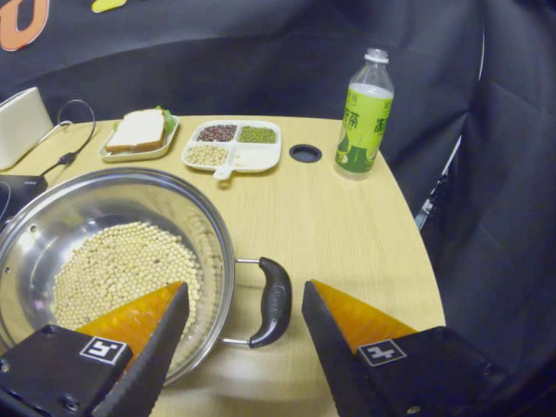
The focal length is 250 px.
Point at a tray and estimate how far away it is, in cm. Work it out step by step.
Pixel: (252, 157)
Edges: (183, 149), (281, 149)
Size in the image = 281 - 183 = 98 px
Physical size: about 17.0 cm
Distance from the camera = focal length * physical size / size in the image = 250 * 17.0 / 98 = 43.4 cm
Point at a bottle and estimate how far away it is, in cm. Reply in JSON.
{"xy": [371, 87], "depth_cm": 26.9}
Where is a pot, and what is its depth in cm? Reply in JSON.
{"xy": [119, 196], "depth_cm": 27.8}
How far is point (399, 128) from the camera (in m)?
0.624
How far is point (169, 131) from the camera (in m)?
0.485
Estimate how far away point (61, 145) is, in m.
0.508
